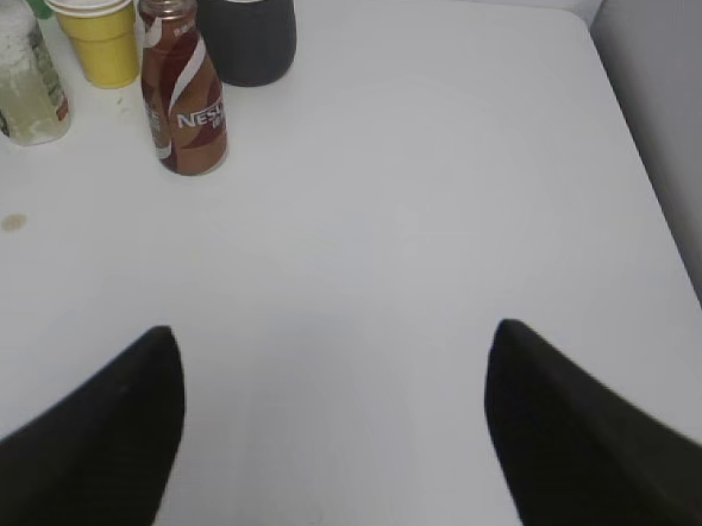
> Is the dark grey mug at (244, 30) nearer to the point the photo was taken from than the coffee at (181, 98)? Write 1 for yes and 0 for no.
0
> Is the yellow paper cup at (104, 37) more than 1 m from where the picture was taken? Write 1 for yes and 0 for no.
0
> I'm trying to figure out if the spot at (20, 469) or the spot at (574, 189) is closer to the camera. Which?
The spot at (20, 469).
> At what distance from the camera does the spot at (632, 311) appear (meters)?
Around 0.418 m.
> How far is it from the spot at (632, 311) over to the dark grey mug at (244, 30) (meters)?
Around 0.369 m.
